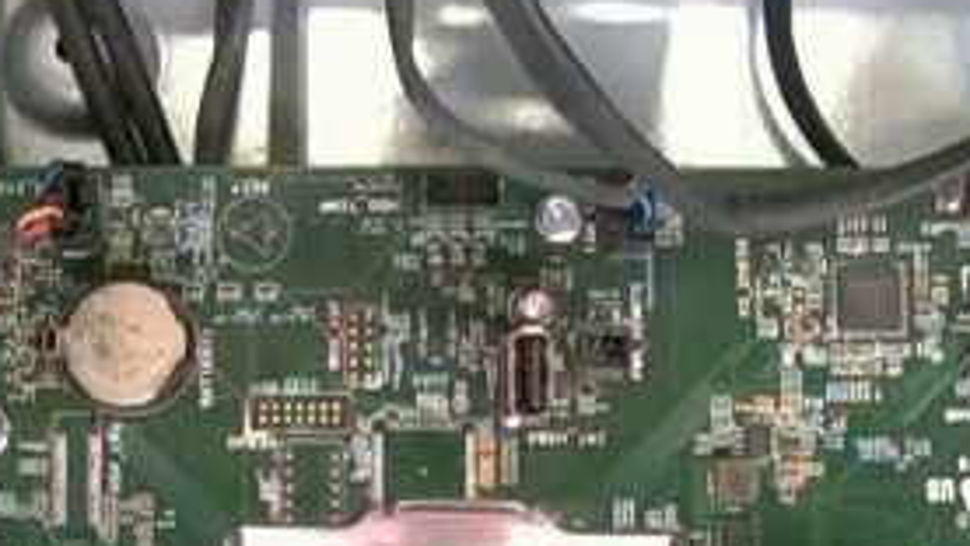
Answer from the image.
### Toward the round silver coin battery in the image: is the cpu cover located at (453, 530) moved up or down?
up

### Which way, left or right, should the cpu cover located at (453, 530) be dragged across the image to reach the round silver coin battery?
left

### Fingers open to 1 cm. Is the round silver coin battery narrow enough for them?
no

